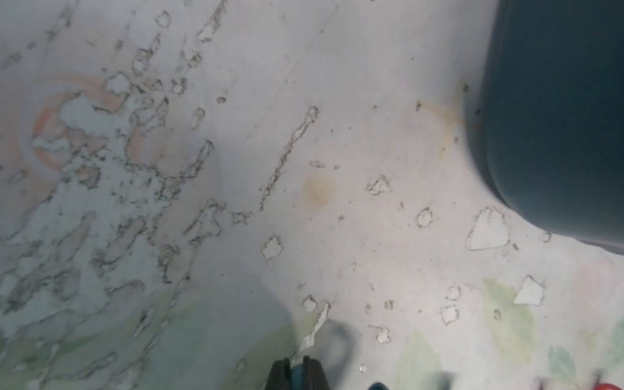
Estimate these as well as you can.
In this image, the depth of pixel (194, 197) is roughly 9.3cm.
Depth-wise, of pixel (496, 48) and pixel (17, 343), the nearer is pixel (17, 343).
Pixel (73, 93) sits 8.4cm from the camera.
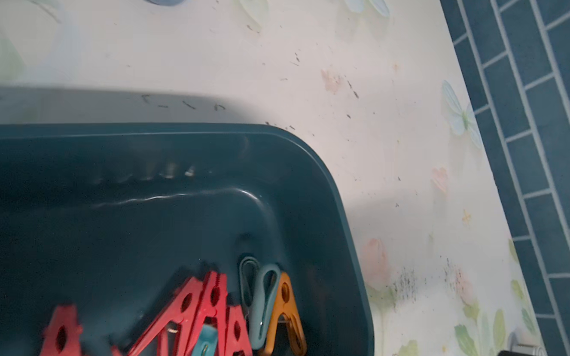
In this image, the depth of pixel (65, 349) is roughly 12.7cm.
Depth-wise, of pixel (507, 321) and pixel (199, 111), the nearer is pixel (199, 111).
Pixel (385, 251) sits 30.1cm from the camera.
